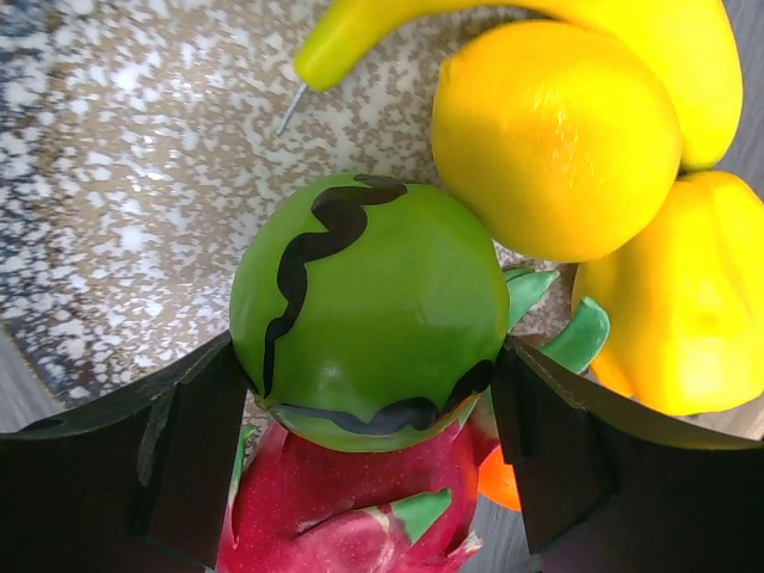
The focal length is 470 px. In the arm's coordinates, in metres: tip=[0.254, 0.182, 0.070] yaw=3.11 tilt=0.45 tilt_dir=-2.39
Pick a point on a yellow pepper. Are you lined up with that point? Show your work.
Yellow pepper: pixel (681, 291)
Going straight down, the gripper lands at: (375, 342)
Error right in the picture ≈ 0.102 m
Error up in the picture ≈ 0.010 m
Picture right, in the arm's axes = (cos(yaw), sin(yaw)) = (cos(3.11), sin(3.11)) = (-1.000, 0.032)
Picture up, in the arm's axes = (-sin(yaw), cos(yaw)) = (-0.032, -1.000)
Move = error right × picture right + error up × picture up = 0.102 × (-1.000, 0.032) + 0.010 × (-0.032, -1.000) = (-0.102, -0.007) m
Goal = tip + move = (0.254, 0.182) + (-0.102, -0.007) = (0.152, 0.175) m
Distance to move = √((-0.102)² + (-0.007)²) = 0.102 m
Lined up (within 0.02 m)? 0.102 ≥ 0.02, so no
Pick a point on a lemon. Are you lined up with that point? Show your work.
Lemon: pixel (558, 136)
Going straight down, the gripper lands at: (375, 342)
Error right in the picture ≈ 0.047 m
Error up in the picture ≈ 0.064 m
Picture right, in the arm's axes = (cos(yaw), sin(yaw)) = (cos(3.11), sin(3.11)) = (-1.000, 0.032)
Picture up, in the arm's axes = (-sin(yaw), cos(yaw)) = (-0.032, -1.000)
Move = error right × picture right + error up × picture up = 0.047 × (-1.000, 0.032) + 0.064 × (-0.032, -1.000) = (-0.049, -0.062) m
Goal = tip + move = (0.254, 0.182) + (-0.049, -0.062) = (0.205, 0.120) m
Distance to move = √((-0.049)² + (-0.062)²) = 0.079 m
Lined up (within 0.02 m)? 0.079 ≥ 0.02, so no
